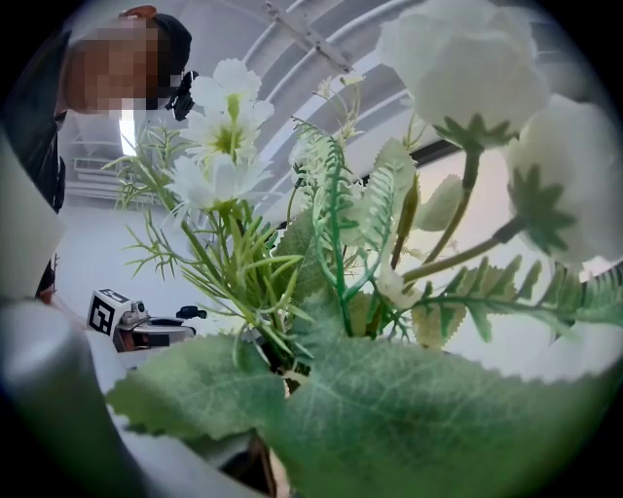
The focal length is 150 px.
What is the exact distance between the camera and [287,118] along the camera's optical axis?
48.4cm

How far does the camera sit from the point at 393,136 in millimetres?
438

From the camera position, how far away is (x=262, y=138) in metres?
0.557

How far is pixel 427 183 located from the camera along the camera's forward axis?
1.611ft

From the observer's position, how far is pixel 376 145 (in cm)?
47.8

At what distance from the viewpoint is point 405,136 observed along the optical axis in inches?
16.76

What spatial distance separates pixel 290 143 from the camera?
601mm

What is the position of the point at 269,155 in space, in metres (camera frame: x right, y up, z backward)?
(-0.217, 0.473, -0.652)

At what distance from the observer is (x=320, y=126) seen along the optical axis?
522 millimetres

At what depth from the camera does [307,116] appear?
1.576 ft

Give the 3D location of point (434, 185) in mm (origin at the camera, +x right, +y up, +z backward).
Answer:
(500, 261, -472)
